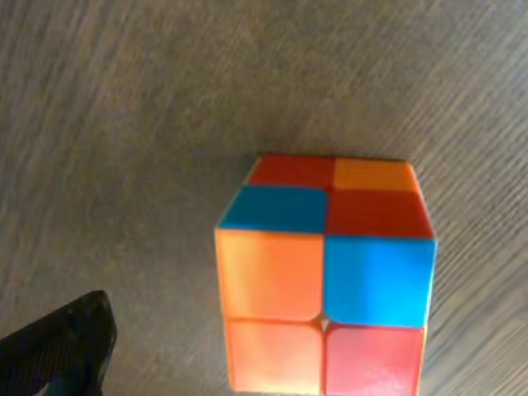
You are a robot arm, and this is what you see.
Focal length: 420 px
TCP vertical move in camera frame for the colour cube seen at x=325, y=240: up
